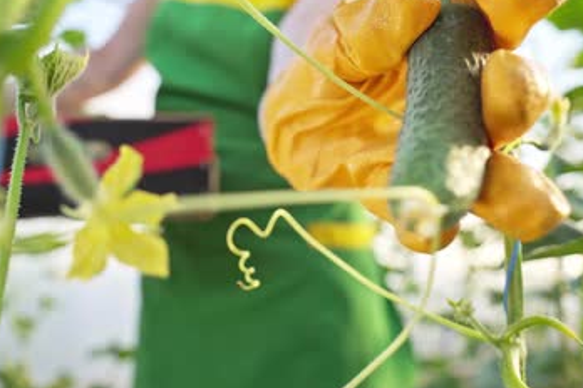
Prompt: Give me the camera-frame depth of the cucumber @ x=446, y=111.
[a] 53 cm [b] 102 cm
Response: a

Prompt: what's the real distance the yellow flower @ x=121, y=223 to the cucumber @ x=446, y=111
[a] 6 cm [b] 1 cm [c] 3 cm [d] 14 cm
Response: d

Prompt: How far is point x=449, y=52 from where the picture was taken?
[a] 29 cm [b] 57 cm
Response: b

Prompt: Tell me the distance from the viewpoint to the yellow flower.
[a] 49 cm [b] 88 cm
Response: a

